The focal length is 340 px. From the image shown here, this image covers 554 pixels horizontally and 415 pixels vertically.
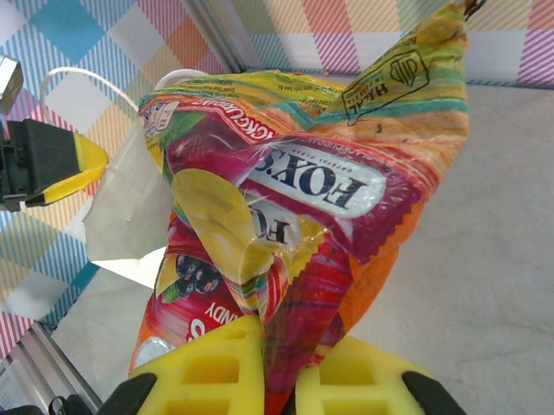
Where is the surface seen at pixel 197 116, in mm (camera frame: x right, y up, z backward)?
(-21, 26, -96)

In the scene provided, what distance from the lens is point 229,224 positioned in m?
0.077

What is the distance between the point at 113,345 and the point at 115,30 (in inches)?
22.51

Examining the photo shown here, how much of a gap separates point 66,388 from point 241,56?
0.776 meters

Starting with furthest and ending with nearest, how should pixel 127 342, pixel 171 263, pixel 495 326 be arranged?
pixel 127 342 → pixel 495 326 → pixel 171 263

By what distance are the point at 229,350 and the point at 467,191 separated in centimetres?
47.4

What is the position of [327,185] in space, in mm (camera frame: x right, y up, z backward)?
(10, 4, -60)

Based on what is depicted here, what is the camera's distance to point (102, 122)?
66.7cm

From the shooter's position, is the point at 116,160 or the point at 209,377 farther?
the point at 116,160

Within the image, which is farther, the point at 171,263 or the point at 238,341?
the point at 171,263

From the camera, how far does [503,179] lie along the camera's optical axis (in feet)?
1.458

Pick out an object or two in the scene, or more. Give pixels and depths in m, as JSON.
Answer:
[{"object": "orange candy packet", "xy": [294, 199], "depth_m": 0.062}]

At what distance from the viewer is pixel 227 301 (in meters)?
0.109

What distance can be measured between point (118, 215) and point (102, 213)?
0.019 m

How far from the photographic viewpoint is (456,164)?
0.481 meters

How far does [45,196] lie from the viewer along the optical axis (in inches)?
12.43

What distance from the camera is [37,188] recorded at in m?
0.271

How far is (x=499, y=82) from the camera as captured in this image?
53.2 cm
